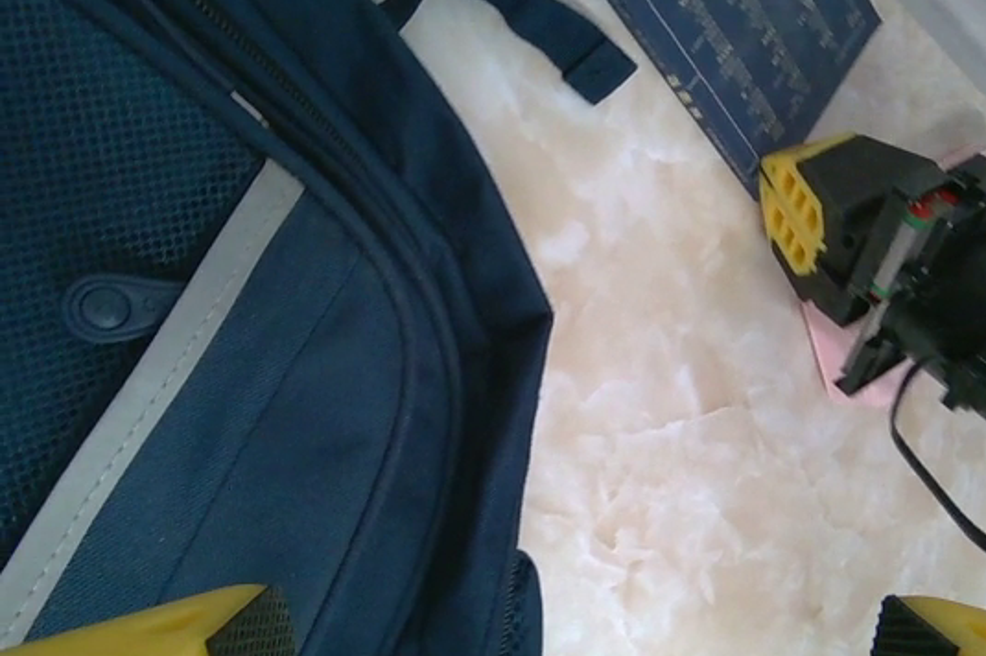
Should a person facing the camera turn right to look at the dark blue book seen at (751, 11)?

No.

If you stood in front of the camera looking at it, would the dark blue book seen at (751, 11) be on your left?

Yes.

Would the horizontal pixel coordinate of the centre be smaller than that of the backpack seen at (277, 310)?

No.

